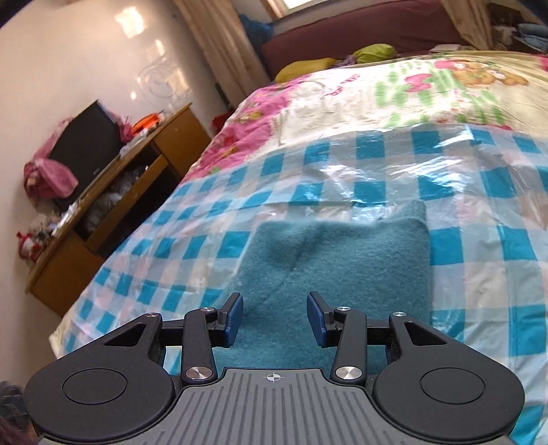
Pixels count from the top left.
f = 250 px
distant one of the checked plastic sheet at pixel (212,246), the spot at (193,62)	the spot at (193,62)
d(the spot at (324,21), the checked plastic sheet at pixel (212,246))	203.2 cm
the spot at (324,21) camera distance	143.9 cm
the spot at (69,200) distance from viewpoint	106.2 cm
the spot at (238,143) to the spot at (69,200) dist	106.1 cm
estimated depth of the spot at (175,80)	175.1 cm
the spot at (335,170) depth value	44.9 cm
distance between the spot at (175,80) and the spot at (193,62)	31.8 cm
